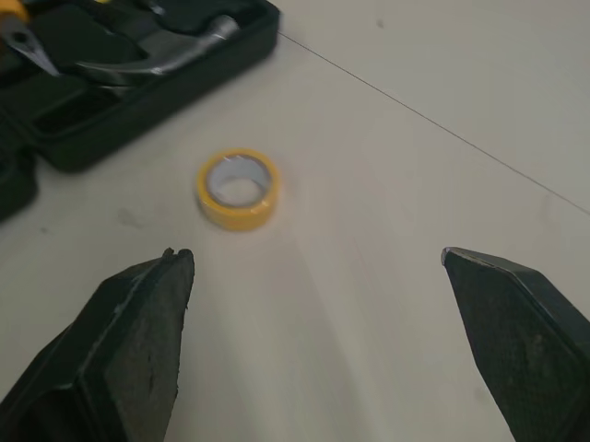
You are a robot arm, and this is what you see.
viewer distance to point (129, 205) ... 20.9 centimeters
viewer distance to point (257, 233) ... 20.8 centimeters
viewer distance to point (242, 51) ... 26.0 centimeters
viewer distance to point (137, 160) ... 22.5 centimeters
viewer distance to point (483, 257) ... 8.5 centimeters
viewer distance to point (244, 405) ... 16.4 centimeters
